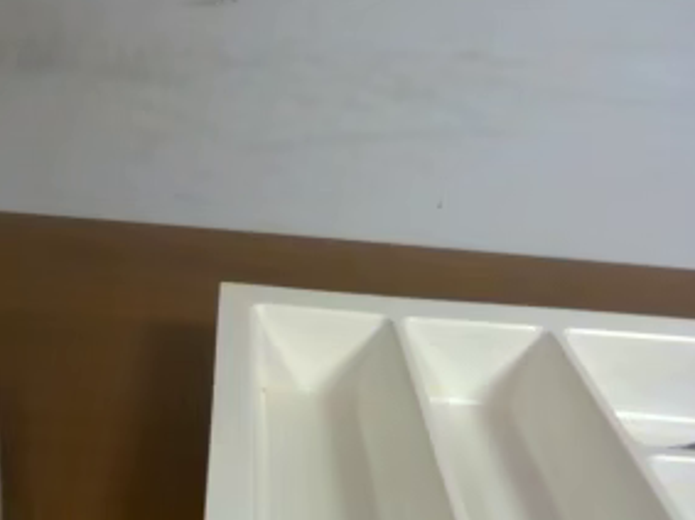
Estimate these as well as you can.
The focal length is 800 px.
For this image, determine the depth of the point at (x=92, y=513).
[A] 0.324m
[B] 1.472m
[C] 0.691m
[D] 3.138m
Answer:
[A]
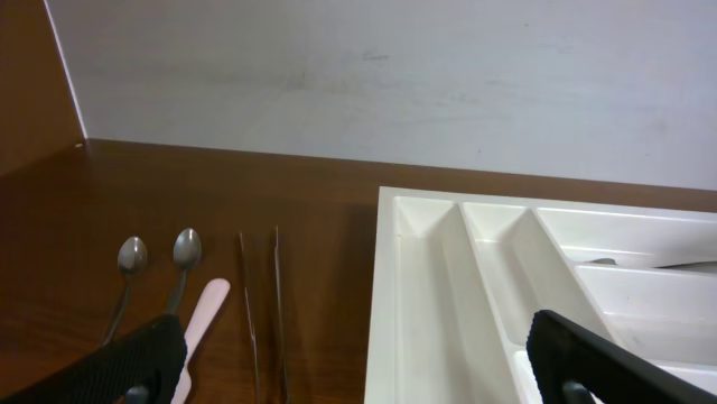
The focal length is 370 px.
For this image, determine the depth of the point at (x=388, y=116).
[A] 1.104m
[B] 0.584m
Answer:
[B]
